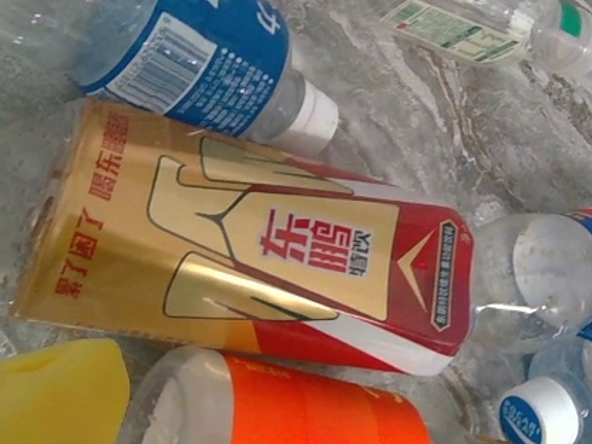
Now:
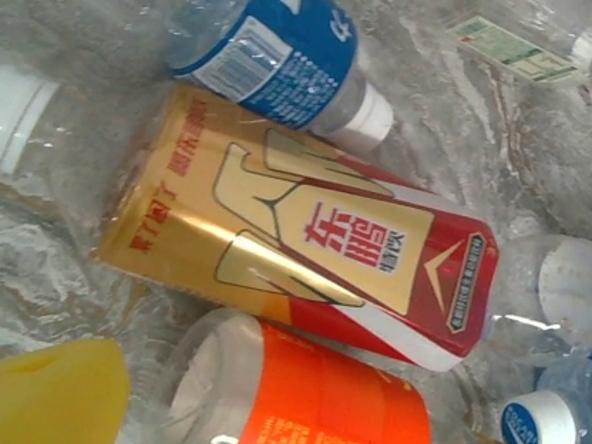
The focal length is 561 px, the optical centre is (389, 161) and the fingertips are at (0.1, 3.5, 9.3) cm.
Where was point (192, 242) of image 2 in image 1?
[131, 275]
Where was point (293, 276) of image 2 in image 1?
[255, 297]
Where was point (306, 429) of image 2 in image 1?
out of view
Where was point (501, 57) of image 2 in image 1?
[440, 40]
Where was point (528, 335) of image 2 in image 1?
[514, 321]
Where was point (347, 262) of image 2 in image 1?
[313, 272]
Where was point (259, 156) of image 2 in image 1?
[196, 167]
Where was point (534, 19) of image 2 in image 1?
out of view
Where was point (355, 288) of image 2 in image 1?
[325, 299]
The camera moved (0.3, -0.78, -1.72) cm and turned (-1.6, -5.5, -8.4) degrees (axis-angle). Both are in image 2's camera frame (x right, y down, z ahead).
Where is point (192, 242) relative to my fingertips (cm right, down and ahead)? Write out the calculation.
Match in image 1: (131, 275)
Lens distortion: small
Corrected for the turn = (131, 275) rotated by (1.6, 5.5, 8.4) degrees = (182, 221)
Shift in y = 221 - 242 = -21 px
Pixels from centre = 221 - 161 = 60 px
Depth = (focal length * move down - pixels from centre * move ahead) / shift = (561 * (-0.78) - 60 * (-1.72)) / (-21) = (-437.58 - (-103.2)) / (-21) = -334.38 / (-21) = 15.9 cm
Right of the camera = (x - centre x) * depth / focal length = (192 - 389) * 15.9 / 561 = -5.6 cm
Down from the camera = (y - centre y) * depth / focal length = (242 - 161) * 15.9 / 561 = 2.3 cm
From the fingertips = (right, down, depth) - fingertips = (-5.6, 2.3, 15.9) - (0.1, 3.5, 9.3) = (-5.7, -1.2, 6.6) cm
Between the fingers? no
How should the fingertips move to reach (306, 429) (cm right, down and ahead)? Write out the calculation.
Match in image 1: out of view, so can't triangulate
Depth: about 17.1 cm
Right of the camera = (x - centre x) * depth / focal length = (306 - 389) * 17.1 / 561 = -2.5 cm
Down from the camera = (y - centre y) * depth / focal length = (429 - 161) * 17.1 / 561 = 8.2 cm
From the fingertips = (right, down, depth) - fingertips = (-2.5, 8.2, 17.1) - (0.1, 3.5, 9.3) = (-2.6, 4.7, 7.8) cm
Between the fingers? no
